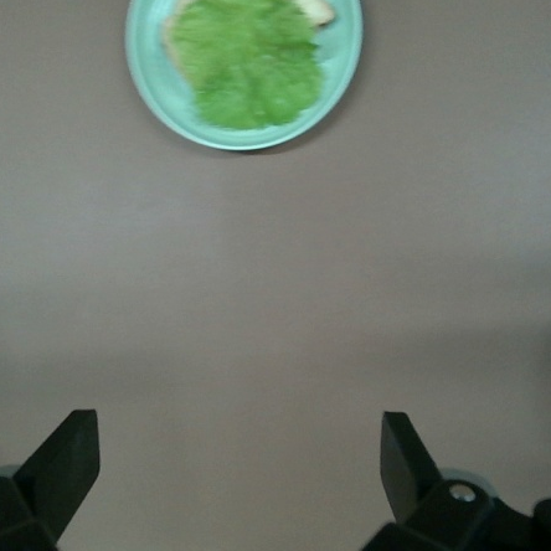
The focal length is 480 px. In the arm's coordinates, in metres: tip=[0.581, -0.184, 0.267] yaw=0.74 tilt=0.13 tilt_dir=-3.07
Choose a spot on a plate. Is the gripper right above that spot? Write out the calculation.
Plate: at (161, 86)
Spot straight below the gripper: (290, 324)
Offset right in the image ≈ -0.108 m
Offset up in the image ≈ 0.217 m
Image right, in the arm's axes = (cos(yaw), sin(yaw)) = (cos(0.74), sin(0.74)) = (0.738, 0.674)
Image up, in the arm's axes = (-sin(yaw), cos(yaw)) = (-0.674, 0.738)
Move = offset right × image right + offset up × image up = -0.108 × (0.738, 0.674) + 0.217 × (-0.674, 0.738) = (-0.226, 0.087) m
Goal = tip + move = (0.581, -0.184) + (-0.226, 0.087) = (0.355, -0.097) m
Distance to move = √((-0.226)² + 0.087²) = 0.242 m
Lined up (within 0.02 m)? 0.242 ≥ 0.02, so no
